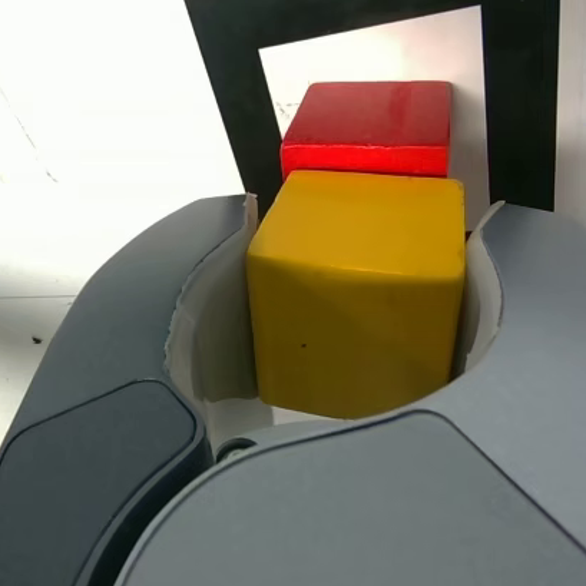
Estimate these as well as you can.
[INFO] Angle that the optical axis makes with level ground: 47 deg
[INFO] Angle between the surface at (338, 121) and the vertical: 0 deg
